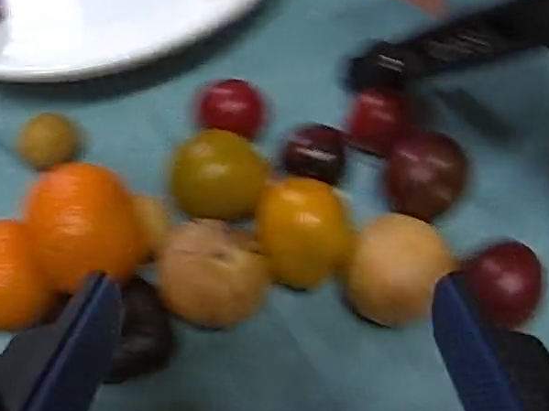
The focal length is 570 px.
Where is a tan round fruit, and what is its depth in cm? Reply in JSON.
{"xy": [399, 260], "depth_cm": 20.4}
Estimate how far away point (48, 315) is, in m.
0.189
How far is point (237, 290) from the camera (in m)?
0.194
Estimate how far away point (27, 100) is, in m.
0.253
